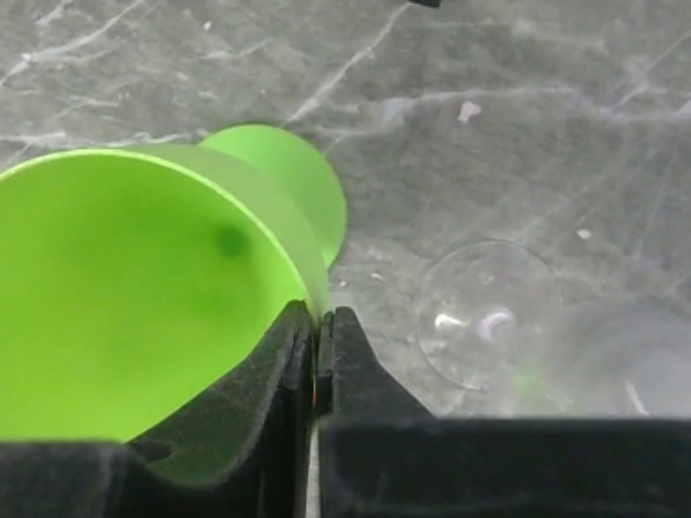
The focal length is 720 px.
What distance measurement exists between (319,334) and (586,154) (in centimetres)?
22.1

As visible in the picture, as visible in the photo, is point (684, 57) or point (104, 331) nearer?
point (104, 331)

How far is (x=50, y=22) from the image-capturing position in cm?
28.5

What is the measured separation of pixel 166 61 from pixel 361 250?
11.4 centimetres

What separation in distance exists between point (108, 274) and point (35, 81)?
146 mm

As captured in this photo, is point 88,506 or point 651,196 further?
point 651,196

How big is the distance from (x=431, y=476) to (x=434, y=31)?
0.939 ft

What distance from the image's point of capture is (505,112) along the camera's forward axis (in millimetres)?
307

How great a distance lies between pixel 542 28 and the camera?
0.302 m

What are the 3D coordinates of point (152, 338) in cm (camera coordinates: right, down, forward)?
(-5.1, 2.1, 19.0)

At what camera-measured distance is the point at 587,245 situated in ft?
1.051

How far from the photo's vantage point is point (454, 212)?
12.30 inches

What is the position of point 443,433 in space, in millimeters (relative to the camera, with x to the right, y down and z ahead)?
(5, 9, 36)

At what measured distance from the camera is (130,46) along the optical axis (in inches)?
11.38

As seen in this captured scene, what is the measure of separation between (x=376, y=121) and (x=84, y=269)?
6.31 inches

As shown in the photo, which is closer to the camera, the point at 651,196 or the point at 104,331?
the point at 104,331

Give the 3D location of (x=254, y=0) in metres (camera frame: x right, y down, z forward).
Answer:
(-0.037, -0.106, 0.290)

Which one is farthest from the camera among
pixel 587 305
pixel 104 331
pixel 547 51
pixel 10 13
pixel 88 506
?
pixel 587 305

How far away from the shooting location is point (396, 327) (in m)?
0.319

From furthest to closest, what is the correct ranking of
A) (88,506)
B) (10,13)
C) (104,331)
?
(10,13) > (104,331) > (88,506)

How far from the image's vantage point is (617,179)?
0.316 meters

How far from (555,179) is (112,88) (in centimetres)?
19.3

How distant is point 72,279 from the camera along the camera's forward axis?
174 mm
